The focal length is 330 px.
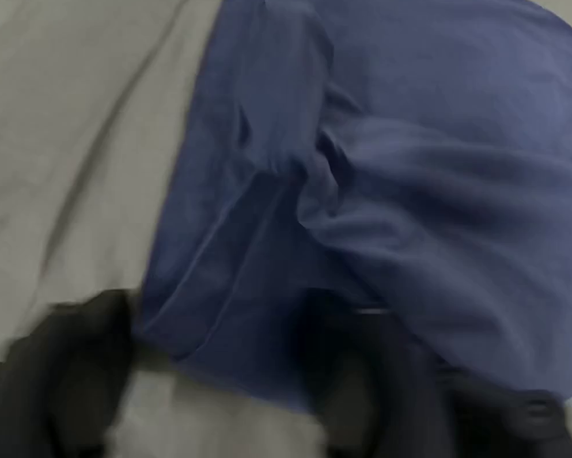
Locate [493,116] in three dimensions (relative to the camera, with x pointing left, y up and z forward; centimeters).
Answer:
(-12.7, 5.7, 16.5)

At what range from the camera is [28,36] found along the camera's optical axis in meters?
0.125

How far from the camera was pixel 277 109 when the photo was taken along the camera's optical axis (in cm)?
16.4

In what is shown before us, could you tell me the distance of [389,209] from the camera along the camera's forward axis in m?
0.165

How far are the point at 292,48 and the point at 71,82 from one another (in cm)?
12.9

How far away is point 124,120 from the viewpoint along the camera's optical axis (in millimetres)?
127

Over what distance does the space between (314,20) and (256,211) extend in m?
0.123

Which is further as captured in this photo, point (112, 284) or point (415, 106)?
point (415, 106)

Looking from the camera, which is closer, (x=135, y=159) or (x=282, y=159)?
(x=135, y=159)

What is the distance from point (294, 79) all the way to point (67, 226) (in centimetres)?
14.0

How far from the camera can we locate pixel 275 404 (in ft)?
0.418

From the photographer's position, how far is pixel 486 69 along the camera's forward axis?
0.174 metres

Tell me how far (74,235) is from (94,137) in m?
0.046

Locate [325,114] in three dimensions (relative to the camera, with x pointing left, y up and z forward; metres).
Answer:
(-0.023, 0.062, 0.175)

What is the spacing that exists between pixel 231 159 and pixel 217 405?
0.108 meters

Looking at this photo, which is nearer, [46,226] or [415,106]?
[46,226]

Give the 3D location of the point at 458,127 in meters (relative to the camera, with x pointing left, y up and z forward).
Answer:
(-0.095, 0.048, 0.158)

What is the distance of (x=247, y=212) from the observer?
15.2 centimetres

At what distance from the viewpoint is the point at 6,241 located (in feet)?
0.344

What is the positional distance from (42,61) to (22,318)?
13.5 centimetres

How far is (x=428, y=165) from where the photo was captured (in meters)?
0.172
